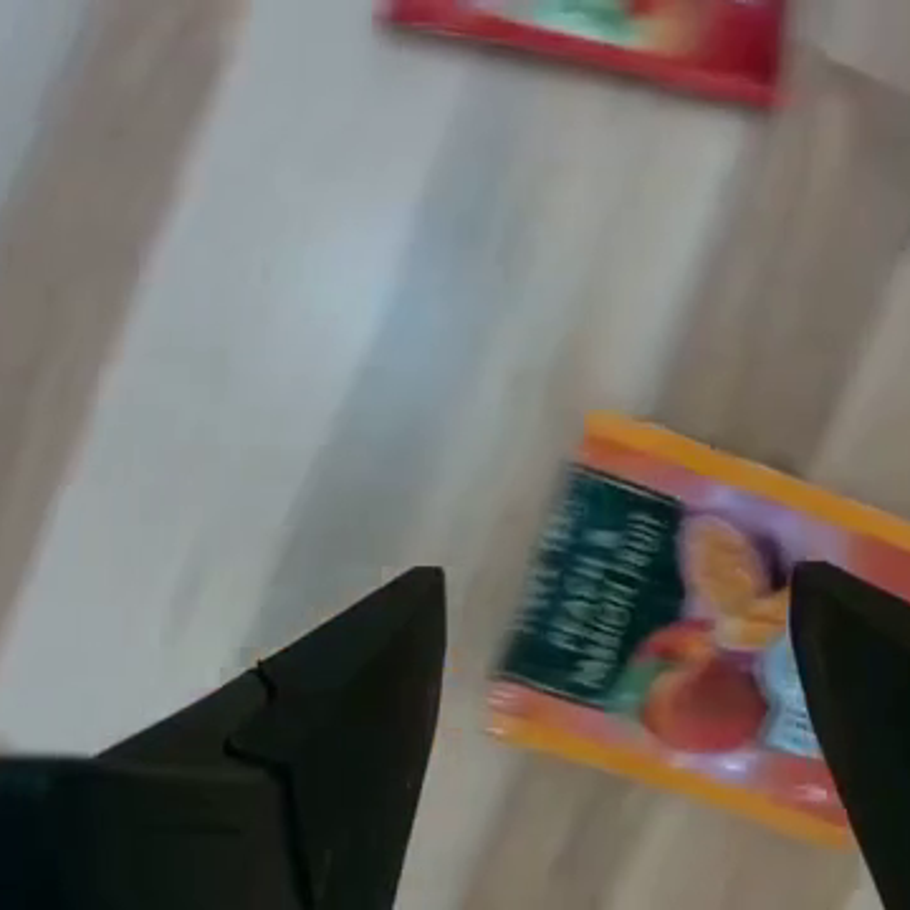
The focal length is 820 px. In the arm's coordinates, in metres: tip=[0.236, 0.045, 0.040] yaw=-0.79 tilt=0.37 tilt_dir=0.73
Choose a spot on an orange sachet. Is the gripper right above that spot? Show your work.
Orange sachet: pixel (716, 623)
Spot straight below the gripper: (597, 567)
Gap right in the picture ≈ 0.024 m
Gap up in the picture ≈ -0.011 m
Picture right, in the arm's axes = (cos(yaw), sin(yaw)) = (cos(-0.79), sin(-0.79)) = (0.704, -0.710)
Picture up, in the arm's axes = (-sin(yaw), cos(yaw)) = (0.710, 0.704)
Move = gap right × picture right + gap up × picture up = 0.024 × (0.704, -0.710) + (-0.011) × (0.710, 0.704) = (0.009, -0.025) m
Target = tip + move = (0.236, 0.045) + (0.009, -0.025) = (0.245, 0.020) m
Distance to move = √(0.009² + (-0.025)²) = 0.027 m
Lined up (within 0.02 m)? 0.027 ≥ 0.02, so no
